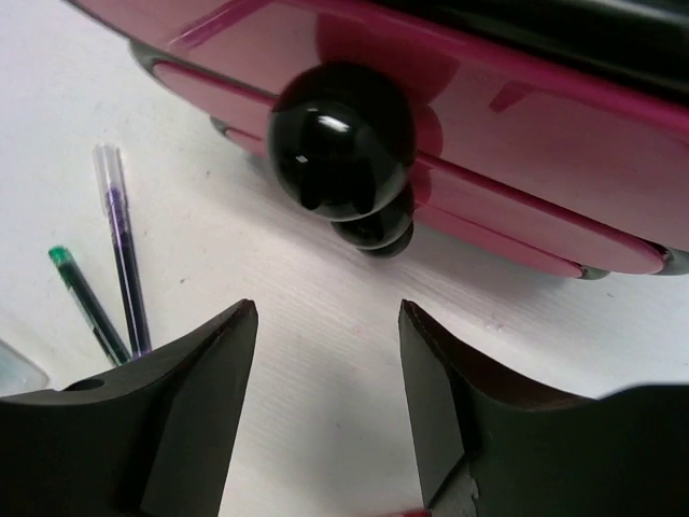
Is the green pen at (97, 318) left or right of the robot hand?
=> left
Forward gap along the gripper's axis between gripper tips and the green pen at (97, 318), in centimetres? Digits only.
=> 5
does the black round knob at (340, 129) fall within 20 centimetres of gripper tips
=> Yes
